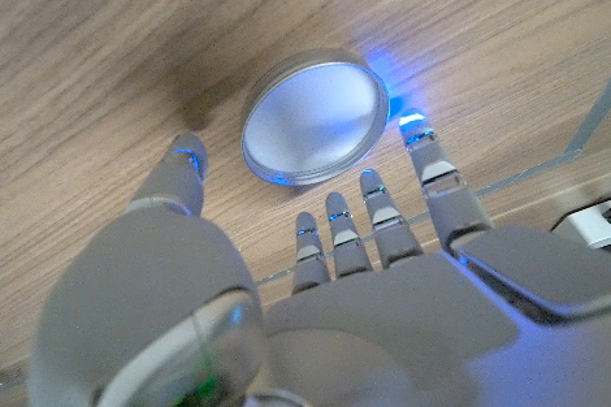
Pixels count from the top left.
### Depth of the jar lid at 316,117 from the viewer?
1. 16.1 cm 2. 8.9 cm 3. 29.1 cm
1.

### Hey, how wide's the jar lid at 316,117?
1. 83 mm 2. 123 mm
1.

